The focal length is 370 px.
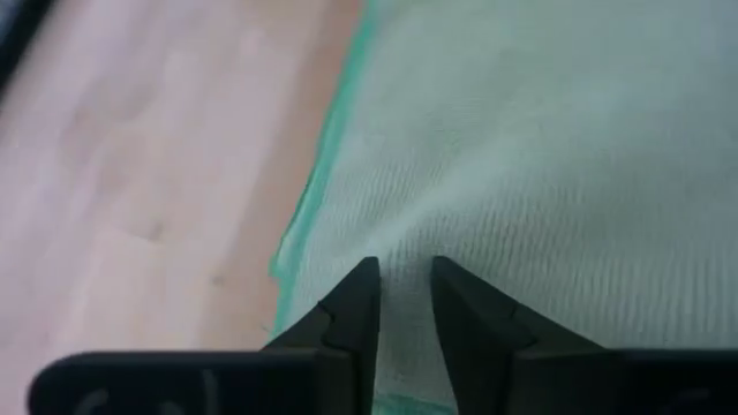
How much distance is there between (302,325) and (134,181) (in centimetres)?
19.3

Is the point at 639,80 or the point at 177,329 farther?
the point at 177,329

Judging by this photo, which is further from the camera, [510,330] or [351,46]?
[351,46]

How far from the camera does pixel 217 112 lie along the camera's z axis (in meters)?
0.200

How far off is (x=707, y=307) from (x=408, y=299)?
0.250ft

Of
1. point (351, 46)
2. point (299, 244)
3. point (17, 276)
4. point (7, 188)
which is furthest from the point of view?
point (7, 188)

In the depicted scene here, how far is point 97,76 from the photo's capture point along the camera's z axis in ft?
0.860

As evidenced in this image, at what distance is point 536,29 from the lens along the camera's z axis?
0.136m

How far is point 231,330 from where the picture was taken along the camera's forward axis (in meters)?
0.154

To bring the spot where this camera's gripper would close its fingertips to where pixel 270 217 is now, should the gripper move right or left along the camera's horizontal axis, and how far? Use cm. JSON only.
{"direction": "left", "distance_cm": 5.5}

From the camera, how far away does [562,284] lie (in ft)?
0.342

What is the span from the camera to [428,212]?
120mm

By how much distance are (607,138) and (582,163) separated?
1.1 centimetres

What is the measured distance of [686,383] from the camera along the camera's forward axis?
0.036 meters

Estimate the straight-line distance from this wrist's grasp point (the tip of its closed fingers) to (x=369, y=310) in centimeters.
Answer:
3.7

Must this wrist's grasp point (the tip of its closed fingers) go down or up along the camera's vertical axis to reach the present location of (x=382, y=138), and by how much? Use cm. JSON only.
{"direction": "up", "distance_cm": 4.7}

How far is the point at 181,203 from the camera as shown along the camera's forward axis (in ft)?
0.621

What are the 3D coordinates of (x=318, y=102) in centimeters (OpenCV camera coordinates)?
(-2.5, -5.1, 17.5)

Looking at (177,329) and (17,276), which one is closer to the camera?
(177,329)

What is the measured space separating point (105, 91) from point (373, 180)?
225 millimetres

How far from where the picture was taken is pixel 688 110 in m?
0.108

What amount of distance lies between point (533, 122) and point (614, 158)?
26 mm

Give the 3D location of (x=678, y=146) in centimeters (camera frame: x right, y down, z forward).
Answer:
(8.8, -1.8, 10.6)

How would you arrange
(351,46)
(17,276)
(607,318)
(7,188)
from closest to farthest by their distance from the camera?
1. (607,318)
2. (351,46)
3. (17,276)
4. (7,188)

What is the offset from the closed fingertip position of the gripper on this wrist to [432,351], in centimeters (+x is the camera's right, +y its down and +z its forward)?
(0.8, 2.2, 0.1)

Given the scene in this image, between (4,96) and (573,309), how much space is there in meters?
0.434

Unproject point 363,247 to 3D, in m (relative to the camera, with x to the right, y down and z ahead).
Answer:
(-0.003, 0.013, 0.131)
